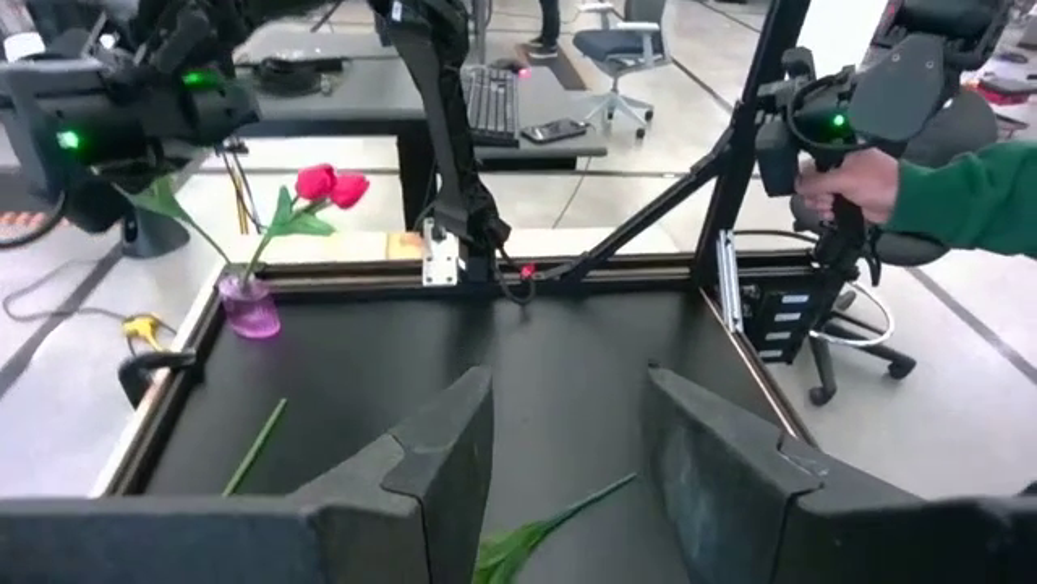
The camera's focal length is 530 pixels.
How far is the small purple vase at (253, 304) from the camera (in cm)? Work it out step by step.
Actual span ≈ 6.1 cm
Edges: (226, 313), (273, 299)
Apparent span = sqrt((273 - 226)^2 + (313 - 299)^2) = 49 px
Distance = focal length * actual span / apparent span = 530 * 6.1 / 49 = 66.0 cm
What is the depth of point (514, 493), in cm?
54.4
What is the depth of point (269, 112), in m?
0.96
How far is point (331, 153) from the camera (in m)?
3.03
